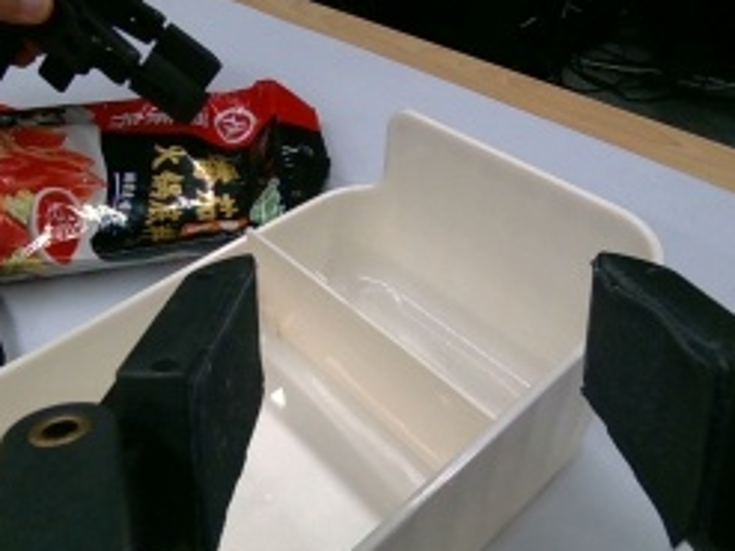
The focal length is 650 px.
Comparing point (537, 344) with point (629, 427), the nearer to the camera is point (629, 427).
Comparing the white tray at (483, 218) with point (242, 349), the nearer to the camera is point (242, 349).
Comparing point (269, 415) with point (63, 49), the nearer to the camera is point (269, 415).
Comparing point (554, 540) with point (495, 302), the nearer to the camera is point (554, 540).
